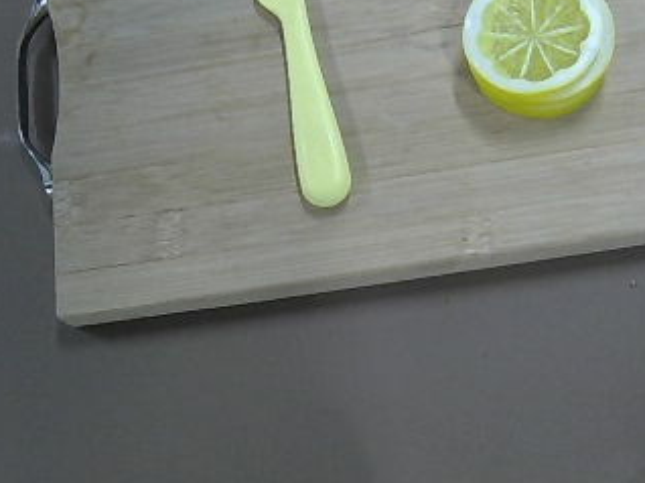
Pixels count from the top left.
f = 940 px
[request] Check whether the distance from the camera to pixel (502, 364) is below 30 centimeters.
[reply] nope
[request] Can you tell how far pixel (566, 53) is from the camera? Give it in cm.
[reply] about 39.4 centimeters
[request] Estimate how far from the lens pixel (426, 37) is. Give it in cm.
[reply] about 42.9 centimeters
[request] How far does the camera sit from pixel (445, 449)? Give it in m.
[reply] about 0.384 meters
